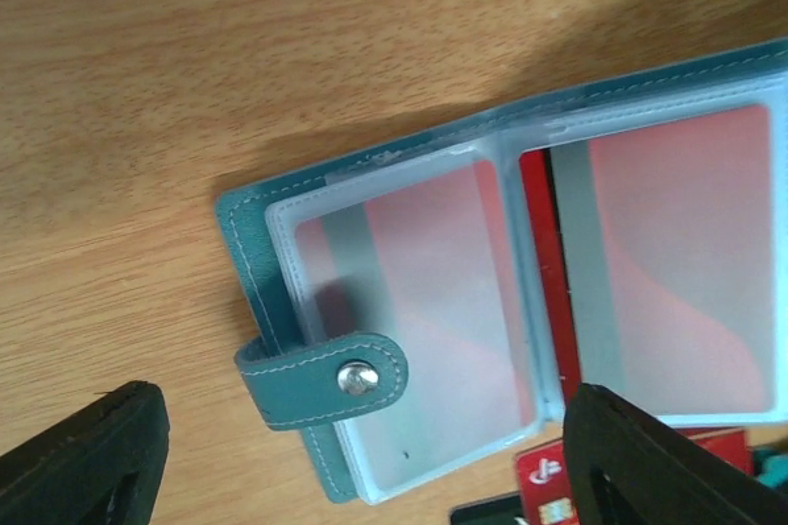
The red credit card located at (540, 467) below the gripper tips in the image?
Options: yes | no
yes
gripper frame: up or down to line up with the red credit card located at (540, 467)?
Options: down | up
down
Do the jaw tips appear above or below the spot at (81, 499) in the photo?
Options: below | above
above
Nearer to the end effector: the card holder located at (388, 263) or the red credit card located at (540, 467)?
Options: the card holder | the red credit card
the card holder
